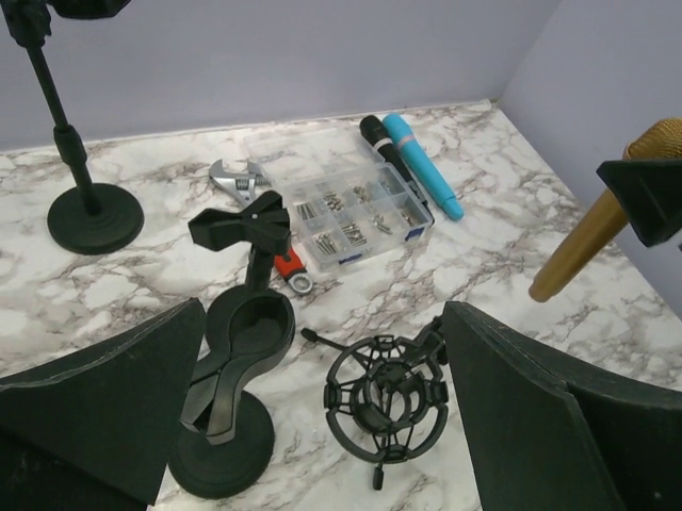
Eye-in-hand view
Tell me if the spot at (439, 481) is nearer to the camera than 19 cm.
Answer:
no
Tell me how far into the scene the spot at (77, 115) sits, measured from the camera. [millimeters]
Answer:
580 mm
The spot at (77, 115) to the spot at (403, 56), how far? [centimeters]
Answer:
54 cm
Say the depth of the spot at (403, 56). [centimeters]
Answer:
75 cm
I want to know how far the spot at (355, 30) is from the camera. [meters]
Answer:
0.66 m
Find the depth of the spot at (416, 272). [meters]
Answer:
0.63 m
